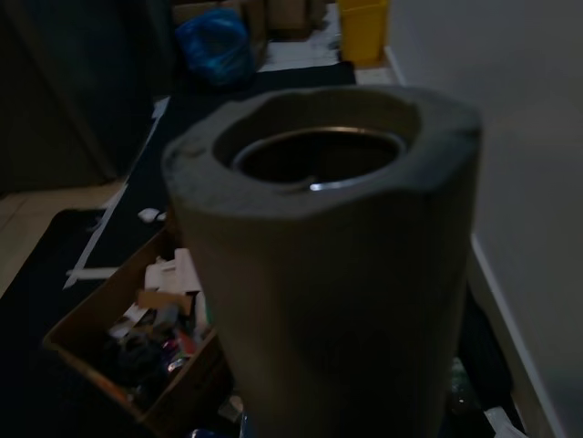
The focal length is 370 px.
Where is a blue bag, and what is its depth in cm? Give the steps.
Position in the image: (230, 57)
Edge pixels: (187, 61), (248, 37)
Size in the image = sqrt((248 - 187)**2 + (61 - 37)**2) = 66 px
True size ~ 29.2 cm
Depth = focal length * true size / size in the image = 370 * 29.2 / 66 = 163.7 cm
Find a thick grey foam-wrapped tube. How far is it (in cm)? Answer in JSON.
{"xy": [332, 285], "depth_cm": 6.6}
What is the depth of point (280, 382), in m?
0.083
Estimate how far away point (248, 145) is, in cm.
9.5
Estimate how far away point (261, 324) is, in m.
0.081
